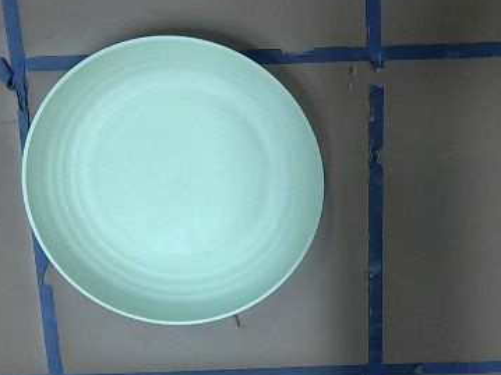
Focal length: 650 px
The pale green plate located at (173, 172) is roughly 20 cm across.
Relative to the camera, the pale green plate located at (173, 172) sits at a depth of 45 cm.
